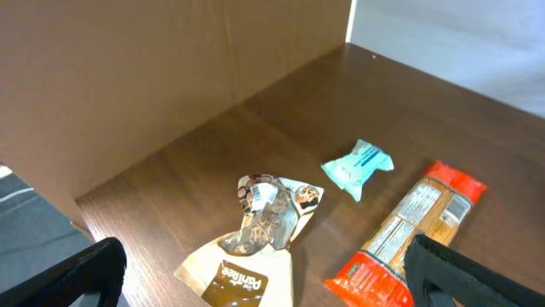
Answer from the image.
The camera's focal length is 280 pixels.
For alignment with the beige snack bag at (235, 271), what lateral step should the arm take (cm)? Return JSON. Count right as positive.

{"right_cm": -4.9}

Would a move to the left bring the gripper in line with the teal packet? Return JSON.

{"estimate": false}

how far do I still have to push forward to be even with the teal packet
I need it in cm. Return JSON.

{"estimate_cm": 32.3}

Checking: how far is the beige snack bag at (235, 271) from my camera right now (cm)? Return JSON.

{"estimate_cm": 36.1}

